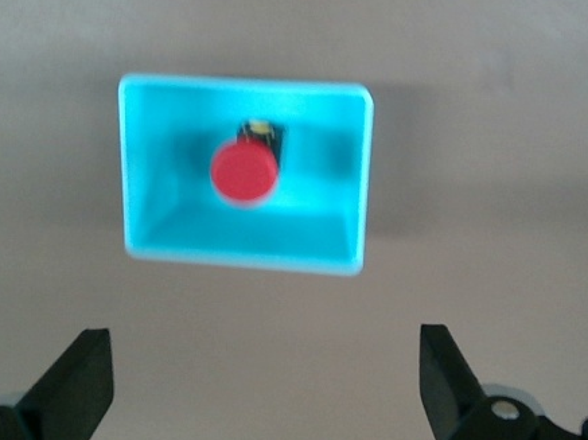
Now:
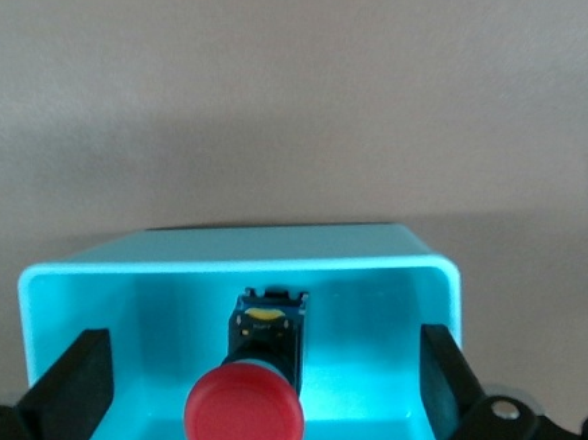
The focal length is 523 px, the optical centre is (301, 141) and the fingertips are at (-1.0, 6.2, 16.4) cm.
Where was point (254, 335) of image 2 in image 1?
[253, 138]
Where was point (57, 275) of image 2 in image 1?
[140, 86]
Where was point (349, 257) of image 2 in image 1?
[311, 87]
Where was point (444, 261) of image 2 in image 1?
[366, 92]
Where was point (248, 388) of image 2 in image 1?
[248, 150]
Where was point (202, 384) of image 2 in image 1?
[221, 148]
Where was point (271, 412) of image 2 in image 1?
[260, 163]
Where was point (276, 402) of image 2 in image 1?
[263, 159]
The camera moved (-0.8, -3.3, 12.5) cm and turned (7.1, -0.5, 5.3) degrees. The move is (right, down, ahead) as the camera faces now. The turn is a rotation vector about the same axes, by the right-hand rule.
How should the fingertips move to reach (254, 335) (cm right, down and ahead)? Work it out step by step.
Same point in image 1: (253, 138)
Lens distortion: small
Corrected for the turn = (253, 138) rotated by (-7.1, 0.5, -5.3) degrees = (260, 207)
Disparity in y = 207 - 335 = -128 px
Pixels from centre = 207 - 141 = 66 px
Depth = (focal length × move down - pixels from centre × move ahead) / disparity = (523 × (-3.3) - 66 × 12.5) / (-128) = (-1725.9 - 825) / (-128) = -2550.9 / (-128) = 19.9 cm
Right of the camera = (x - centre x) × depth / focal length = (254 - 301) × 19.9 / 523 = -1.8 cm
Down from the camera = (y - centre y) × depth / focal length = (335 - 141) × 19.9 / 523 = 7.4 cm
Offset = (right, down, depth) - fingertips = (-1.8, 7.4, 19.9) - (-1.0, 6.2, 16.4) = (-0.8, 1.2, 3.5) cm
If I closed now, would that point be between the fingertips? no
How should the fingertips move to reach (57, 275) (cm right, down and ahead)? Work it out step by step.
Same point in image 1: (140, 86)
Lens distortion: small
Corrected for the turn = (140, 86) rotated by (-7.1, 0.5, -5.3) degrees = (144, 166)
Disparity in y = 166 - 275 = -109 px
Pixels from centre = 166 - 141 = 25 px
Depth = (focal length × move down - pixels from centre × move ahead) / disparity = (523 × (-3.3) - 25 × 12.5) / (-109) = (-1725.9 - 312.5) / (-109) = -2038.4 / (-109) = 18.7 cm
Right of the camera = (x - centre x) × depth / focal length = (57 - 301) × 18.7 / 523 = -8.7 cm
Down from the camera = (y - centre y) × depth / focal length = (275 - 141) × 18.7 / 523 = 4.8 cm
Offset = (right, down, depth) - fingertips = (-8.7, 4.8, 18.7) - (-1.0, 6.2, 16.4) = (-7.7, -1.4, 2.3) cm
If I closed now, would that point be between the fingertips? no
